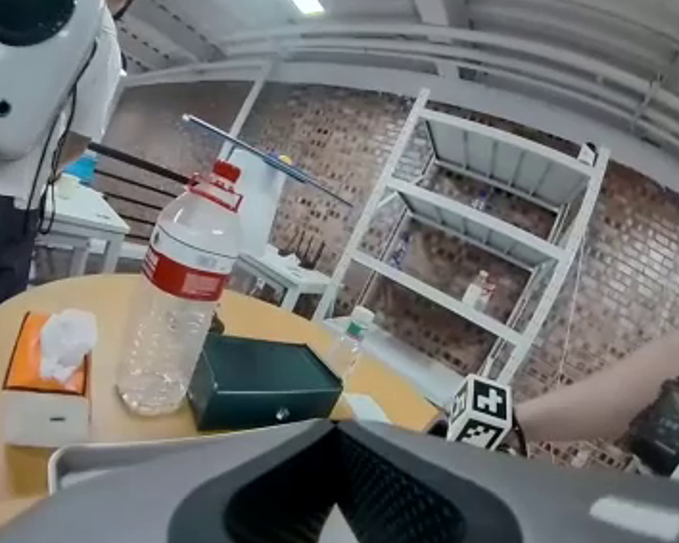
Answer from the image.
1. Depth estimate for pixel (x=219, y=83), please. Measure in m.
about 3.116 meters
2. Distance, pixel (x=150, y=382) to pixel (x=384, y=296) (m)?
about 1.819 meters
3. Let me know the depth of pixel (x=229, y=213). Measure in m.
about 0.267 meters
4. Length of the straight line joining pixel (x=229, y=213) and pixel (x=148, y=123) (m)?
about 4.927 meters
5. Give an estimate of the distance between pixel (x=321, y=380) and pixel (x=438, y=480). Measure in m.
about 0.360 meters
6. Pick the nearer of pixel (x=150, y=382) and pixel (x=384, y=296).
pixel (x=150, y=382)
